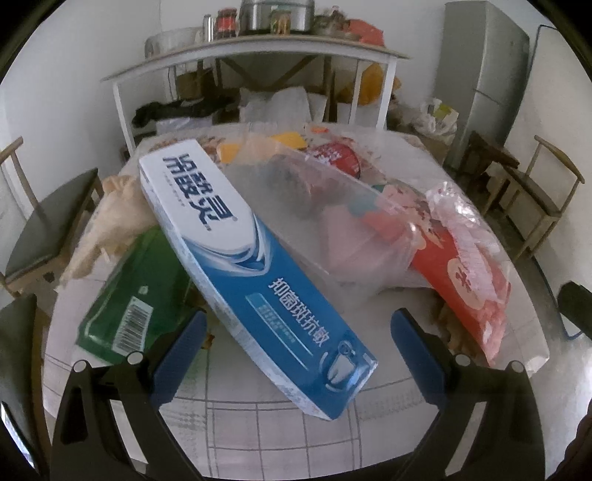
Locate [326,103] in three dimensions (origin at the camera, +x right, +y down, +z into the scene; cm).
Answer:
(17.3, -84.1, 111.3)

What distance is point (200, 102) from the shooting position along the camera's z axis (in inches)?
32.49

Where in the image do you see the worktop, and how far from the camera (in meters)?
(258, 425), 0.113 meters

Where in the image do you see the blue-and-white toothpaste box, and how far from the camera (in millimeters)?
[255,273], 112 millimeters

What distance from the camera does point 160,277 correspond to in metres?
0.12

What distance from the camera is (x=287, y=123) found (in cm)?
47.9

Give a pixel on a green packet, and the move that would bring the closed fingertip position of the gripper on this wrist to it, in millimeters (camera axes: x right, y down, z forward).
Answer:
[129,296], offset (-93, -9, -29)

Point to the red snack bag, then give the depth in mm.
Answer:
[466, 285], 151 mm

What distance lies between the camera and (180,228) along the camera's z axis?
0.10 meters

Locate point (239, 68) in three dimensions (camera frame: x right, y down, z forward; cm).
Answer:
(-39.7, -127.7, 119.2)

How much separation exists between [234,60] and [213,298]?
5.772 feet

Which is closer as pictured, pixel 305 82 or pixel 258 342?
pixel 258 342

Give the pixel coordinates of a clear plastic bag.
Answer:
(333, 221)

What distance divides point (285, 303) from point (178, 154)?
4.27 inches

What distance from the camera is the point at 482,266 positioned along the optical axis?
0.15 m

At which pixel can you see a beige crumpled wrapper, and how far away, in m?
[110,221], 0.111 m

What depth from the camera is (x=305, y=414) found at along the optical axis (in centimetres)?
12.0

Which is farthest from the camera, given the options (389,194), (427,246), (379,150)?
(379,150)

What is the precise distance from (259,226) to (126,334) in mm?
94

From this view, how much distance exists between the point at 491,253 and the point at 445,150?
1.43 m

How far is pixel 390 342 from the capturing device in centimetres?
15.6

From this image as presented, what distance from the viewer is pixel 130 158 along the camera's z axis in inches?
15.15

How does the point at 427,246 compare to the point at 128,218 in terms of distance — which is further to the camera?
the point at 427,246
